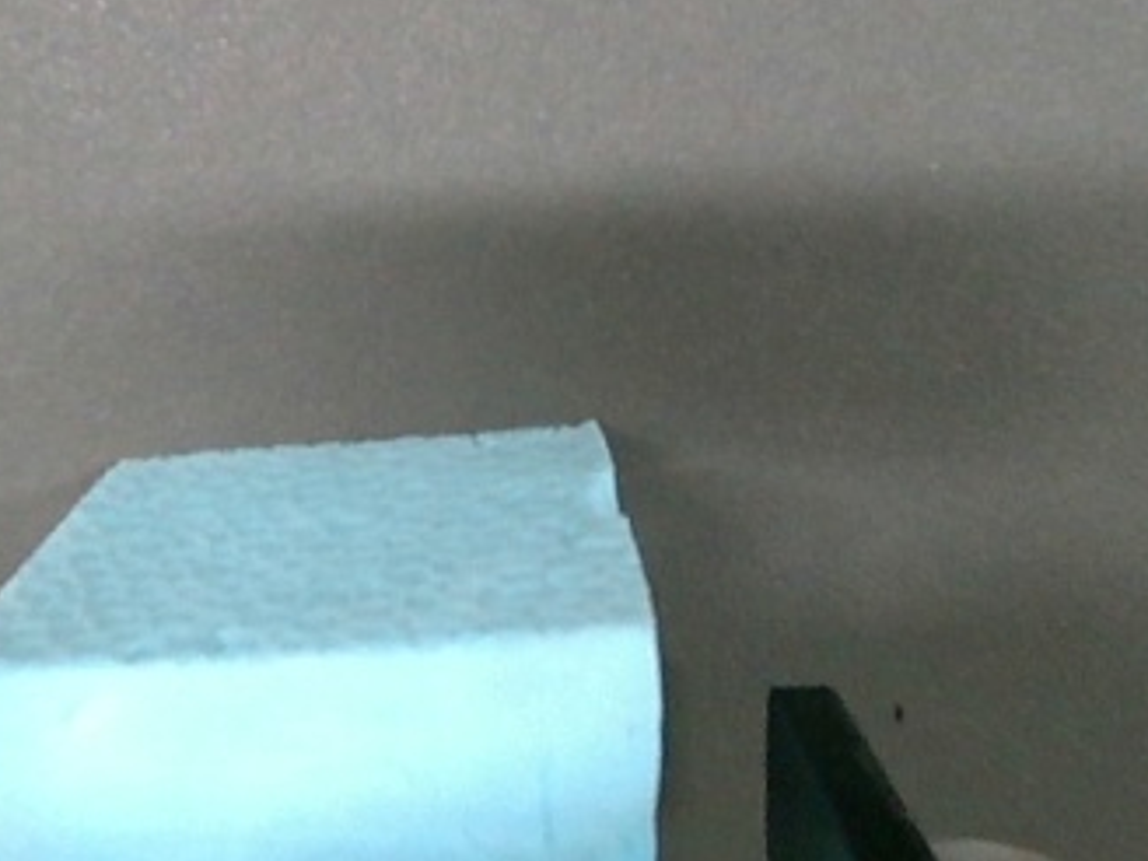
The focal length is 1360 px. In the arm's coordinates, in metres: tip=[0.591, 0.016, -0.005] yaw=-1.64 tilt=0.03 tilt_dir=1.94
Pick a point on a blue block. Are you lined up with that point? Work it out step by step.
Blue block: pixel (306, 764)
Where the gripper would land: (377, 779)
Offset right in the image ~ 0.000 m
Offset up in the image ~ 0.028 m
Image right, in the arm's axes = (cos(yaw), sin(yaw)) = (cos(-1.64), sin(-1.64)) = (-0.069, -0.998)
Image up, in the arm's axes = (-sin(yaw), cos(yaw)) = (0.998, -0.069)
Move = offset right * image right + offset up * image up = 0.000 * (-0.069, -0.998) + 0.028 * (0.998, -0.069) = (0.028, -0.002) m
Goal = tip + move = (0.591, 0.016) + (0.028, -0.002) = (0.619, 0.014) m
Length of the move = sqrt(0.028**2 + (-0.002)**2) = 0.028 m
Lined up (within 0.02 m)? 0.028 >= 0.02, so no
